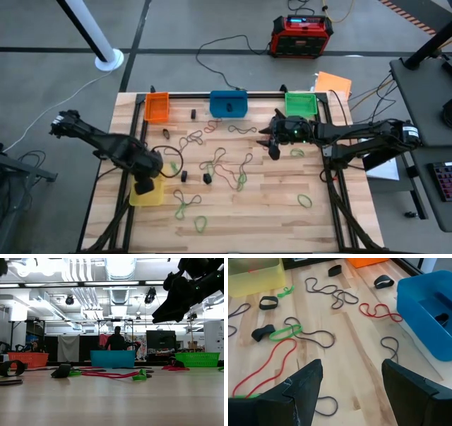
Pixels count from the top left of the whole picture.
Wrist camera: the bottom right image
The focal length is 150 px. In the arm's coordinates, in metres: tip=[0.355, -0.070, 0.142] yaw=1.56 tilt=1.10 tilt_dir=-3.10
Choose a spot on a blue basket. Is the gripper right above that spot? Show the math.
Blue basket: pixel (444, 319)
Spot straight below the gripper: (357, 421)
Offset right in the picture ≈ 0.190 m
Offset up in the picture ≈ 0.182 m
Picture right, in the arm's axes = (cos(yaw), sin(yaw)) = (cos(1.56), sin(1.56)) = (0.011, 1.000)
Picture up, in the arm's axes = (-sin(yaw), cos(yaw)) = (-1.000, 0.011)
Move = offset right × picture right + offset up × picture up = 0.190 × (0.011, 1.000) + 0.182 × (-1.000, 0.011) = (-0.180, 0.192) m
New position = tip + move = (0.355, -0.070) + (-0.180, 0.192) = (0.175, 0.122) m
Length of the move = √((-0.180)² + 0.192²) = 0.263 m
Lined up (within 0.02 m)? 0.263 ≥ 0.02, so no
